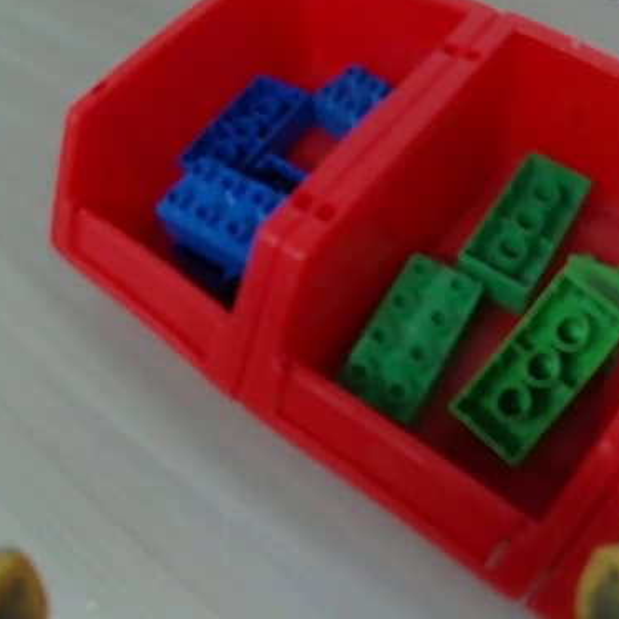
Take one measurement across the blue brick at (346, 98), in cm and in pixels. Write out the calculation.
Actual size ~ 3.5 cm
Edge pixels: (320, 123), (372, 74)
Size in the image = sqrt((372 - 320)**2 + (123 - 74)**2) = 71 px
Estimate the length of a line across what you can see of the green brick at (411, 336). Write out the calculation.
Actual size ~ 3.2 cm
Edge pixels: (373, 315), (448, 357)
Size in the image = sqrt((448 - 373)**2 + (357 - 315)**2) = 86 px
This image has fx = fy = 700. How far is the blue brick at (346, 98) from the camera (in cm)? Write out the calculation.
Distance = focal length * actual size / size in the image = 700 * 3.5 / 71 = 34.5 cm
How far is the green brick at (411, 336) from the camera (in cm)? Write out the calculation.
Distance = focal length * actual size / size in the image = 700 * 3.2 / 86 = 26.0 cm
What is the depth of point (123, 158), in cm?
29.6
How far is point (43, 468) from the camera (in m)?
0.267
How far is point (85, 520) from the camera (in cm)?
25.2
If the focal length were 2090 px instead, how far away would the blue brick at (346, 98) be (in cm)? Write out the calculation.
Distance = focal length * actual size / size in the image = 2090 * 3.5 / 71 = 103.0 cm
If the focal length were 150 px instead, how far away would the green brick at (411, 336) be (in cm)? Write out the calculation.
Distance = focal length * actual size / size in the image = 150 * 3.2 / 86 = 5.6 cm
